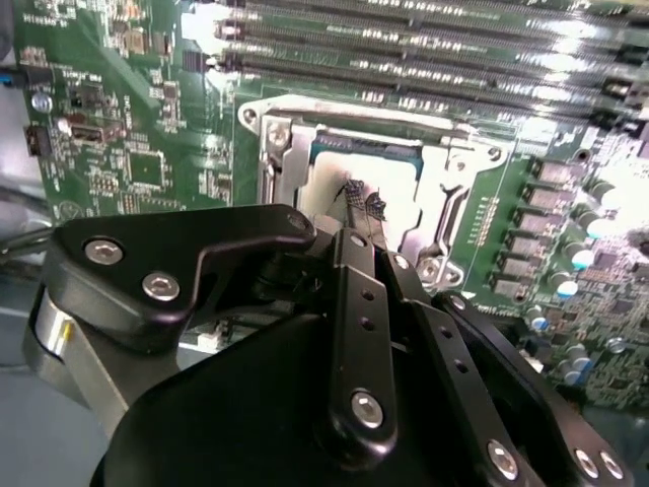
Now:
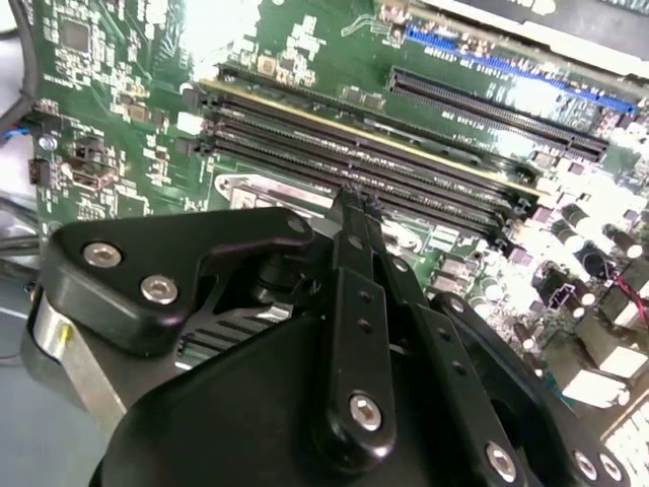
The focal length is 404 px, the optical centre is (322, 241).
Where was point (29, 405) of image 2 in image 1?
[61, 413]
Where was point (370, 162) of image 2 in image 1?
[429, 49]
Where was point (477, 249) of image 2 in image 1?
[582, 145]
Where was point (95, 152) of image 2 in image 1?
[95, 103]
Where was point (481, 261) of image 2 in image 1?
[588, 162]
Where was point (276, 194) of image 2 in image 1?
[314, 114]
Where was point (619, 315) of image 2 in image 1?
out of view
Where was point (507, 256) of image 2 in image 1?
[636, 136]
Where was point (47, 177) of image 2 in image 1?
[47, 146]
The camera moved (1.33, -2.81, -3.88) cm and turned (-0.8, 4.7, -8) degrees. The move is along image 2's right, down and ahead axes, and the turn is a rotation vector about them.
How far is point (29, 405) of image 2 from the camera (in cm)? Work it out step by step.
In image 1: (61, 413)
Lens distortion: small
Corrected for the turn = (61, 413) rotated by (0.8, -4.7, 8) degrees = (-10, 374)
Parallax in x = -10 - 29 = -39 px
Pixels from centre = -10 - 322 = -332 px
Depth = (focal length * move right - pixels from centre * move ahead) / parallax = (404 * 1.33 - (-332) * (-3.88)) / (-39) = (537.32 - 1288.16) / (-39) = -750.84 / (-39) = 19.3 cm
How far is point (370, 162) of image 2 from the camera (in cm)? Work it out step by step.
In image 1: (429, 49)
Lens distortion: small
Corrected for the turn = (429, 49) rotated by (0.8, -4.7, 8) degrees = (420, 60)
Parallax in y = 60 - 162 = -102 px
Pixels from centre = 60 - 241 = -181 px
Depth = (focal length * move down - pixels from centre * move ahead) / parallax = (404 * (-2.81) - (-181) * (-3.88)) / (-102) = (-1135.24 - 702.28) / (-102) = -1837.52 / (-102) = 18.0 cm
